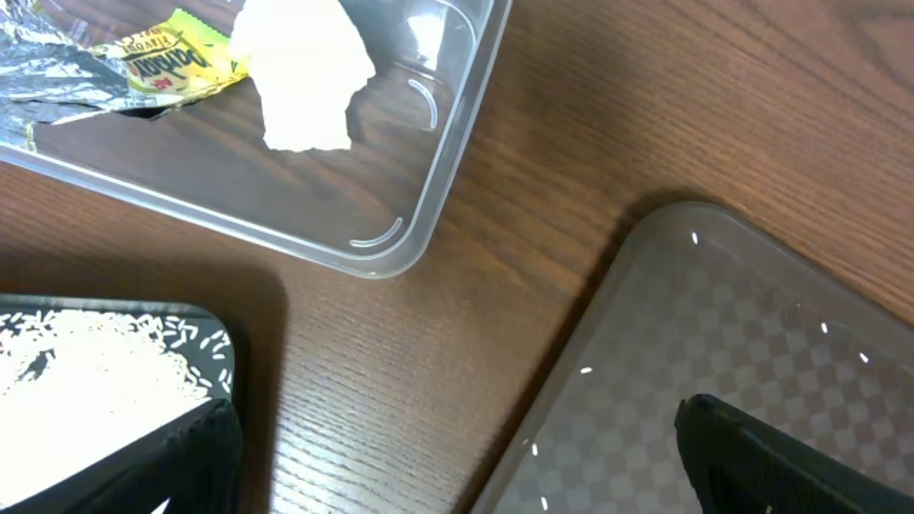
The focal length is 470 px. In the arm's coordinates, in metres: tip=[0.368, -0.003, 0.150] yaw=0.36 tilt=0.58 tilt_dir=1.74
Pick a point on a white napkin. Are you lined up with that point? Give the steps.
White napkin: pixel (296, 34)
Where the gripper would land: (422, 352)
Gap right in the picture ≈ -0.064 m
Gap up in the picture ≈ 0.153 m
Picture right, in the arm's axes = (cos(yaw), sin(yaw)) = (cos(0.36), sin(0.36)) = (0.936, 0.352)
Picture up, in the arm's axes = (-sin(yaw), cos(yaw)) = (-0.352, 0.936)
Move = gap right * picture right + gap up * picture up = -0.064 * (0.936, 0.352) + 0.153 * (-0.352, 0.936) = (-0.114, 0.121) m
New position = tip + move = (0.368, -0.003) + (-0.114, 0.121) = (0.254, 0.118) m
Length of the move = sqrt((-0.114)^2 + 0.121^2) = 0.166 m
Lined up (within 0.02 m)? 0.166 >= 0.02, so no
